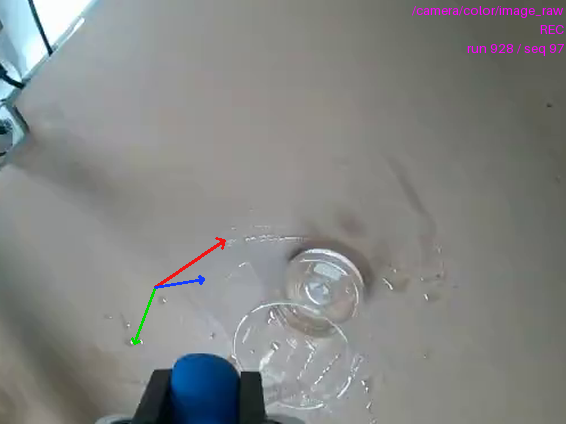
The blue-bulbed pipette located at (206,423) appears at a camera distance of 13 centimetres.
